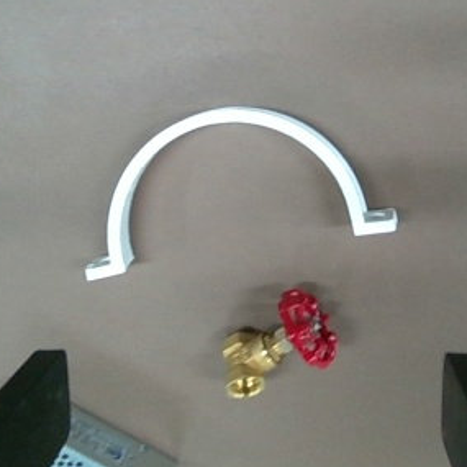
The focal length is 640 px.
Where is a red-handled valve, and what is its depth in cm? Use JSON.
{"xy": [313, 338], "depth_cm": 38.2}
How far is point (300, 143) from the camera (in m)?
0.407
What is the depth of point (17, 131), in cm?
41.2
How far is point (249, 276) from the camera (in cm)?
42.4
